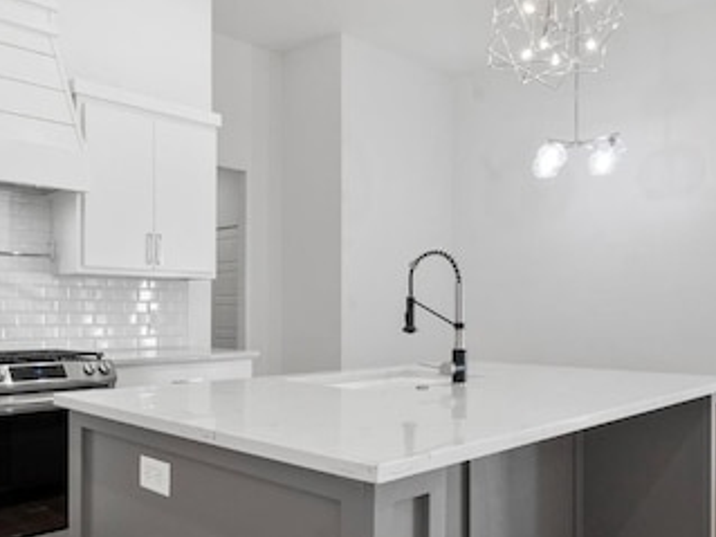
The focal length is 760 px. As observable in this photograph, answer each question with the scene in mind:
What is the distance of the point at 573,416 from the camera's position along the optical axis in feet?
5.86

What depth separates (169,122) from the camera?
14.3ft

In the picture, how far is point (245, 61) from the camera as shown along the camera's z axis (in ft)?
22.1

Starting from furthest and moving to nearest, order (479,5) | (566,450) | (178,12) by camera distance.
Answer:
(479,5) → (178,12) → (566,450)

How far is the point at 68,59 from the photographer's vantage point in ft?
13.5

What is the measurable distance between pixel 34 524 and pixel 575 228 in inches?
201

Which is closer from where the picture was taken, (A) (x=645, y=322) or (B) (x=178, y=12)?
(B) (x=178, y=12)

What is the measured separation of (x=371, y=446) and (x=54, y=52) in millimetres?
3113

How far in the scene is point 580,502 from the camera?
2.95m

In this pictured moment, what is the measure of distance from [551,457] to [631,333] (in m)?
3.98

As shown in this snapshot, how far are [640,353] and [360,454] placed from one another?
18.3 ft

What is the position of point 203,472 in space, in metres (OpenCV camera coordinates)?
(-0.34, 0.45, 1.63)

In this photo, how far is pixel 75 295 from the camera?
13.6 ft

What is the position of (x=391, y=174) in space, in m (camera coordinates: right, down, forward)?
(0.28, -0.84, 6.97)

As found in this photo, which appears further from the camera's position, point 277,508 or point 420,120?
point 420,120

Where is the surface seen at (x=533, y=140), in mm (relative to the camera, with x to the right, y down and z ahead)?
(1535, -1131, 7126)

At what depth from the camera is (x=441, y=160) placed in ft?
24.9

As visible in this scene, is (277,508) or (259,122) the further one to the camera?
(259,122)

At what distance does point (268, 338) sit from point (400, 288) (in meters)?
1.30

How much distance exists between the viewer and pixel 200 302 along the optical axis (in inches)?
189

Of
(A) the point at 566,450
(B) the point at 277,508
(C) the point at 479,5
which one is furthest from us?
(C) the point at 479,5

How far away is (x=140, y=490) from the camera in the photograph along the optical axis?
5.91 feet

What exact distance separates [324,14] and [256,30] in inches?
25.4
